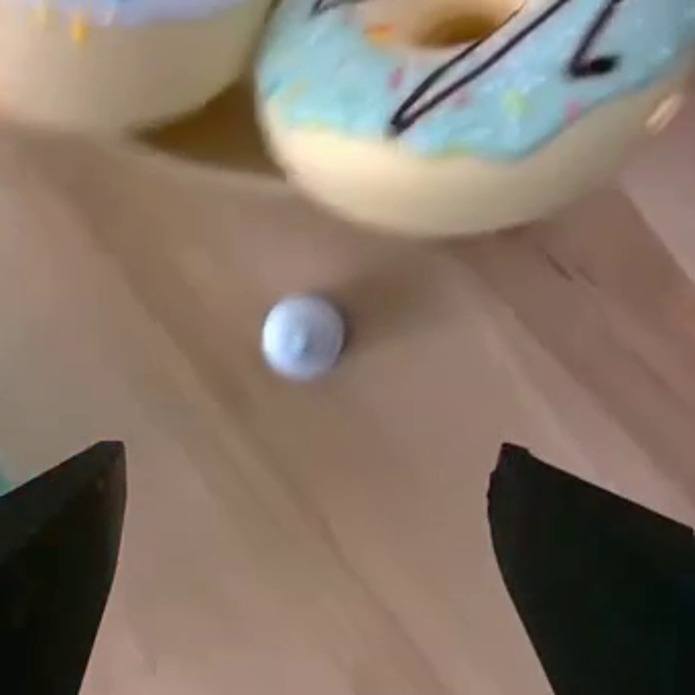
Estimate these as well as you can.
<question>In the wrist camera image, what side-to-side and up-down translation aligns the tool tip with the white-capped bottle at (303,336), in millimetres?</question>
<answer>It needs 1 millimeter to the left and 15 millimeters up.</answer>
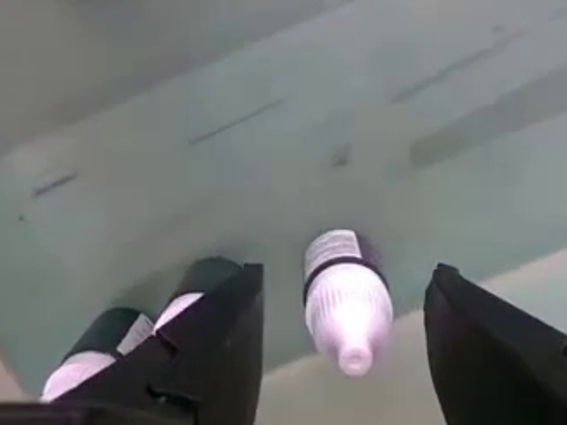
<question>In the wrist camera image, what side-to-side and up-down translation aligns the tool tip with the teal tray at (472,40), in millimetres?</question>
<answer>It needs 30 millimeters to the right and 45 millimeters up.</answer>
